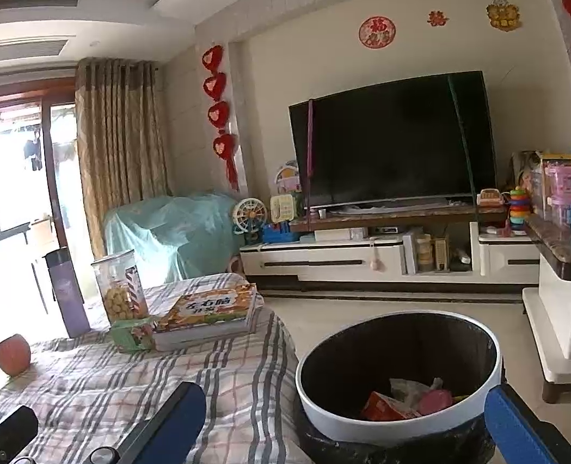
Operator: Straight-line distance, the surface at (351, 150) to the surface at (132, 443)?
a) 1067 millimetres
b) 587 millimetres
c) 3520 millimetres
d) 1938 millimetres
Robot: d) 1938 millimetres
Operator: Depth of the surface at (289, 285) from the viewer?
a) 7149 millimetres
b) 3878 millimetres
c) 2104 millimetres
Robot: c) 2104 millimetres
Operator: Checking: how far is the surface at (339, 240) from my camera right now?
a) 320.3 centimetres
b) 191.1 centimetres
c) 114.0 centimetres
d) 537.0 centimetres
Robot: b) 191.1 centimetres
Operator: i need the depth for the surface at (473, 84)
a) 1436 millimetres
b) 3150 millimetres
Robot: a) 1436 millimetres
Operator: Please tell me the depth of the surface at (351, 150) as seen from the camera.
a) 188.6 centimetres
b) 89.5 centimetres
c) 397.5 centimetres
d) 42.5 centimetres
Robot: a) 188.6 centimetres
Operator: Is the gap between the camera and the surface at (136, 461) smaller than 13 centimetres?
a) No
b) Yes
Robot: b) Yes
